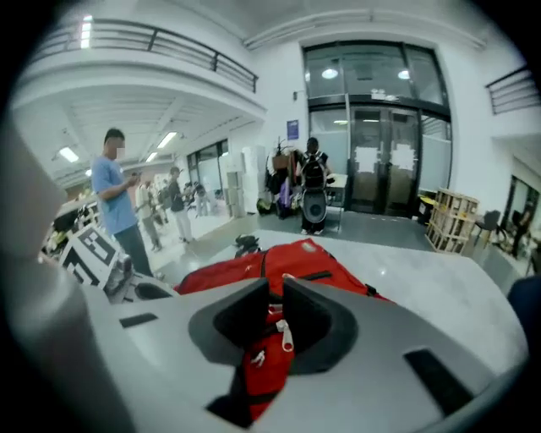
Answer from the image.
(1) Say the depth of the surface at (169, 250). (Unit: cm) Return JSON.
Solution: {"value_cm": 202.1}
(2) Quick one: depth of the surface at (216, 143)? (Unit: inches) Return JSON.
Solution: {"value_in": 158.3}
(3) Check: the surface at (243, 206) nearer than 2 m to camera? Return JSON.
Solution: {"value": false}
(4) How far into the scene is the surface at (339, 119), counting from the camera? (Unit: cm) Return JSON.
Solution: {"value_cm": 230.4}
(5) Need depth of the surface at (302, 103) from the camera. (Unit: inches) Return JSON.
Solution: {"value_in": 88.8}
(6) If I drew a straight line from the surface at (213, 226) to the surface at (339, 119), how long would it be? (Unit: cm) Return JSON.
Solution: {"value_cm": 386.9}
